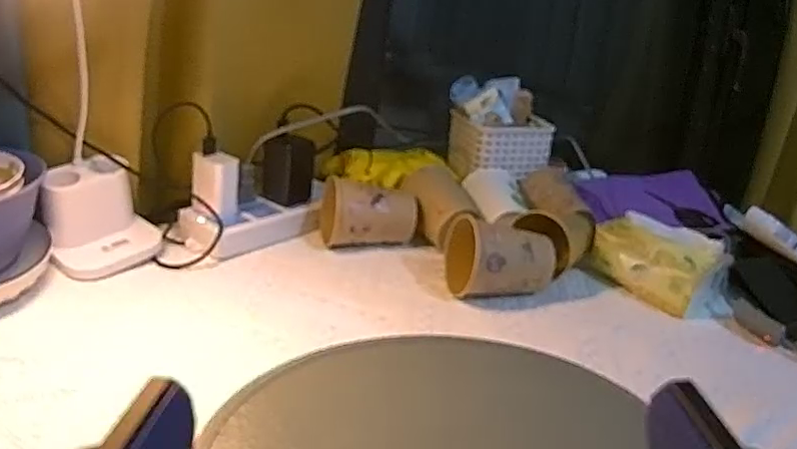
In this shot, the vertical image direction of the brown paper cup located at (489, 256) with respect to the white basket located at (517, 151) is down.
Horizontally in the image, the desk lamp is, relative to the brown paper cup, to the left.
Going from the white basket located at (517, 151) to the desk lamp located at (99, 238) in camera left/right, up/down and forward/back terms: 40.3 cm to the left, 9.4 cm down and 17.7 cm back.
